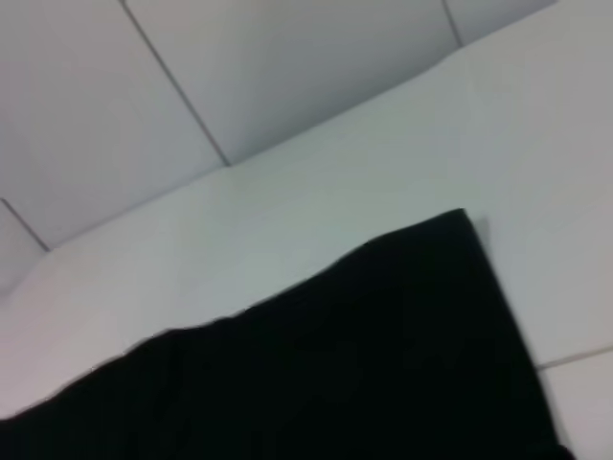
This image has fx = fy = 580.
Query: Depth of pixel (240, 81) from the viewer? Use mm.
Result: 846
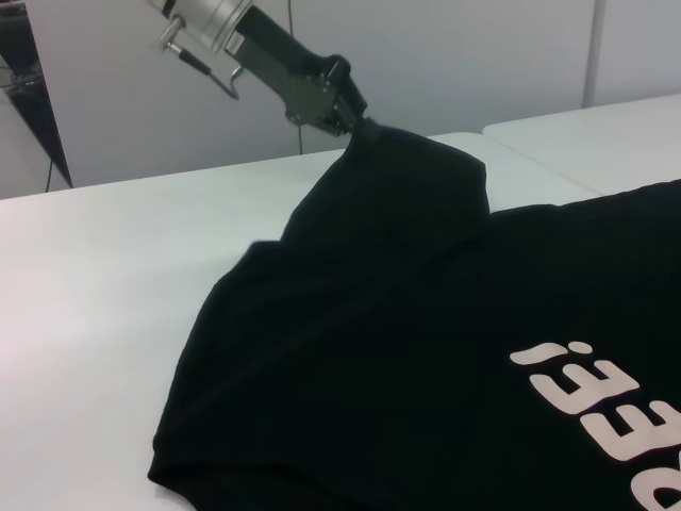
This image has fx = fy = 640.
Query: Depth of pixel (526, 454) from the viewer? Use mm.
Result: 321
